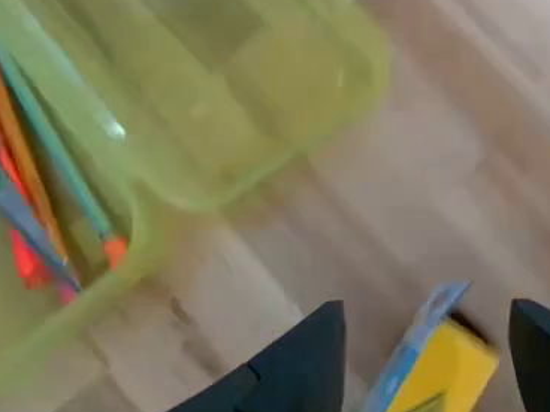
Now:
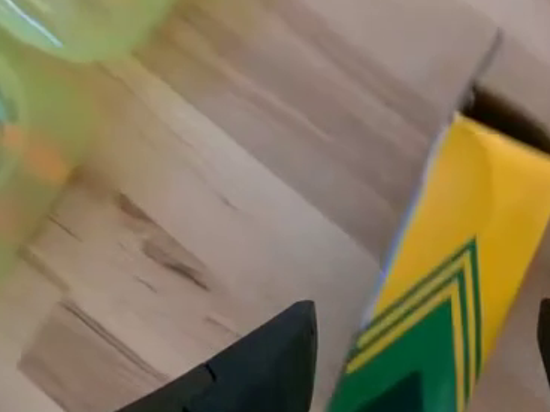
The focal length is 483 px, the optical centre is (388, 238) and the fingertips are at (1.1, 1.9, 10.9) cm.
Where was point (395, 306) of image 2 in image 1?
out of view
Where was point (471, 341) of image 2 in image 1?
out of view
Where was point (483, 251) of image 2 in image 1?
[446, 399]
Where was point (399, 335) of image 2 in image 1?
out of view
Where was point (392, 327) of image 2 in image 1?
out of view
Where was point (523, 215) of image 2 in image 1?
[472, 381]
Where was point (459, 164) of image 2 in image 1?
[440, 347]
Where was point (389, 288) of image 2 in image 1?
out of view
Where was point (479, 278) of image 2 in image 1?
out of view
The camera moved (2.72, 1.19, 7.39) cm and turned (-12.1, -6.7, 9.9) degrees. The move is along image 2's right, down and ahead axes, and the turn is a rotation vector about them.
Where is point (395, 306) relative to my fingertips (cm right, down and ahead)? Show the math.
Match in image 1: out of view, so can't triangulate
Depth by eye ≈ 10.0 cm
Right of the camera = (x − centre x) × depth ÷ focal length = (395 − 388) × 10.0 ÷ 483 = 0.1 cm
Down from the camera = (y − centre y) × depth ÷ focal length = (306 − 238) × 10.0 ÷ 483 = 1.4 cm
From the fingertips = (right, down, depth) − fingertips = (0.1, 1.4, 10.0) − (1.1, 1.9, 10.9) = (-1.0, -0.5, -0.9) cm
If I closed now, would that point be between the fingertips? yes
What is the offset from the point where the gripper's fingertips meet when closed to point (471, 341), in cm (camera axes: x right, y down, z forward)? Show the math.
Match in image 1: out of view, so can't triangulate
Depth by eye ≈ 10.0 cm
Right of the camera = (x − centre x) × depth ÷ focal length = (471 − 388) × 10.0 ÷ 483 = 1.7 cm
Down from the camera = (y − centre y) × depth ÷ focal length = (341 − 238) × 10.0 ÷ 483 = 2.1 cm
From the fingertips = (right, down, depth) − fingertips = (1.7, 2.1, 10.0) − (1.1, 1.9, 10.9) = (0.6, 0.2, -0.9) cm
If I closed now, would that point be between the fingertips? yes
